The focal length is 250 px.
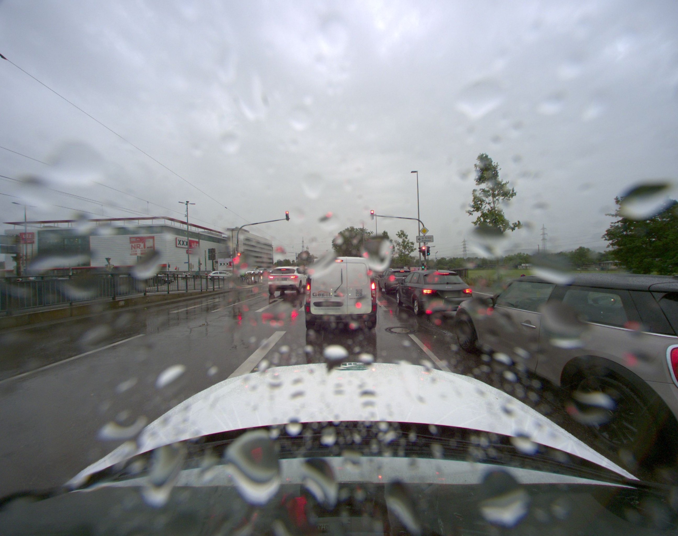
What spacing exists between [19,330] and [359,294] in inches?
323

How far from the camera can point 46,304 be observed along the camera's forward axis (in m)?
7.18

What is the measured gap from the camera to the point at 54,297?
7.38 metres

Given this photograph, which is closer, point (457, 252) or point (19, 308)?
point (19, 308)

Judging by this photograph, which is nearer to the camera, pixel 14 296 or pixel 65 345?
pixel 14 296

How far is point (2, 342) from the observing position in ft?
18.3

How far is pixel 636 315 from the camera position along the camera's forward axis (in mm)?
2124

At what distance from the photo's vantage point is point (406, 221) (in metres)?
23.3

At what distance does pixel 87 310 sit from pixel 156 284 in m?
3.25

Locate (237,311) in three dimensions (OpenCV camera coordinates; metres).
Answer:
(-9.63, 3.98, 22.99)

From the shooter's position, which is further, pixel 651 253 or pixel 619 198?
pixel 619 198

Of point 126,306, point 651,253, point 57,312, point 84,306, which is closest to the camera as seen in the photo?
point 57,312

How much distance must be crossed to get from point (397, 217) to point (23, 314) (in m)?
22.1

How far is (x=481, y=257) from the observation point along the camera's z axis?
2144cm

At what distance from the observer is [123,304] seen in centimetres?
954

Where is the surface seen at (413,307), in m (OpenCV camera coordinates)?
(2.10, 1.21, 7.64)

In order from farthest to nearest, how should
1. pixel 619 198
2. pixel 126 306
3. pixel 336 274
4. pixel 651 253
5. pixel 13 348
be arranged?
pixel 619 198 > pixel 651 253 > pixel 126 306 > pixel 13 348 > pixel 336 274

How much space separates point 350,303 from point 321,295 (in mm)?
707

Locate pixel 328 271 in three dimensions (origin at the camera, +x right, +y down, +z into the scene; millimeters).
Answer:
(-360, 116, 5890)

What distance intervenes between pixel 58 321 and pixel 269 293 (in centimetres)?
833

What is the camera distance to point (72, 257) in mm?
19254

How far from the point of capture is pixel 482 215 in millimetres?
16907

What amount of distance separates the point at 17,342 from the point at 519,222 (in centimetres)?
2112
